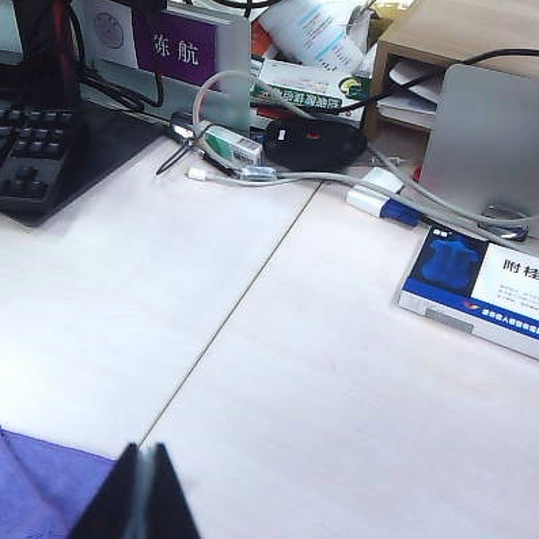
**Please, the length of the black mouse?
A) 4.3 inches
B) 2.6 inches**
A) 4.3 inches

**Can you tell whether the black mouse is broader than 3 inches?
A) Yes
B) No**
B) No

